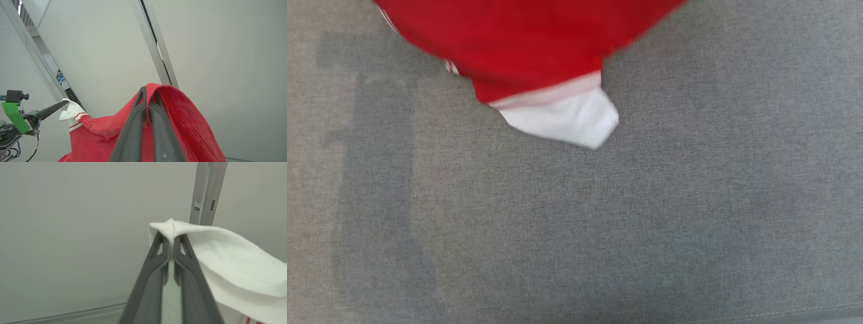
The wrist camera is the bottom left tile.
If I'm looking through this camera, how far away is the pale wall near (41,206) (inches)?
Around 17.6 inches.

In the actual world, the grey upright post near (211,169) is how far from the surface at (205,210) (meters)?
Around 0.120 meters.

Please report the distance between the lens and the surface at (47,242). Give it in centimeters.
Around 51.6 centimeters.

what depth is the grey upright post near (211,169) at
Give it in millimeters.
Around 422 millimeters.

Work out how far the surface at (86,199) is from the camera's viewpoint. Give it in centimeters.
Around 44.5 centimeters.

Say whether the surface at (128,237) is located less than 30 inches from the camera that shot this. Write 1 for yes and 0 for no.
1

